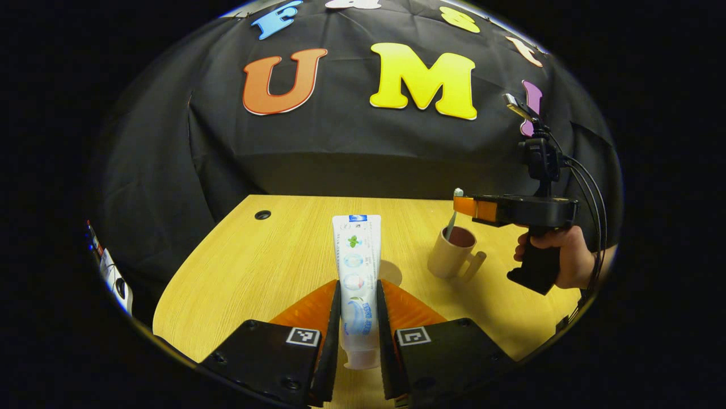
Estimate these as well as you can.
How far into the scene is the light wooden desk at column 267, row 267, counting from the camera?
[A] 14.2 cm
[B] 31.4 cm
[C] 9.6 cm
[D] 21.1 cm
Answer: [B]
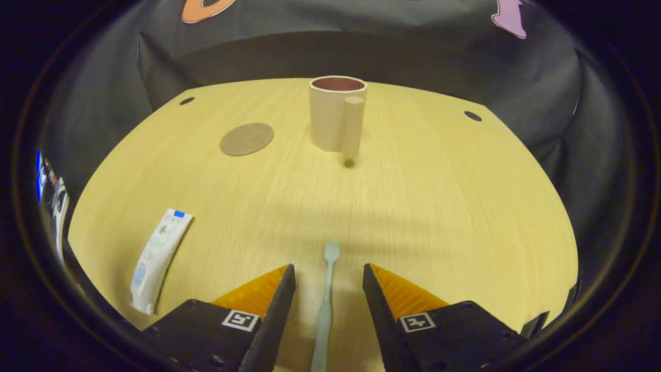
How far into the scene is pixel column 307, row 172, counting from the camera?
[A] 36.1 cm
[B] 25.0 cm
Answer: [B]
